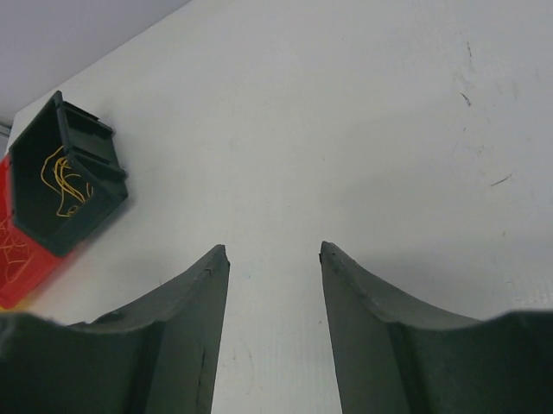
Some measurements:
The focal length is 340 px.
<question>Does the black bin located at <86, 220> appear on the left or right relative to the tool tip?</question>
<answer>Left.</answer>
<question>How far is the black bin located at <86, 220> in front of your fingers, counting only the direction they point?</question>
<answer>~16.6cm.</answer>
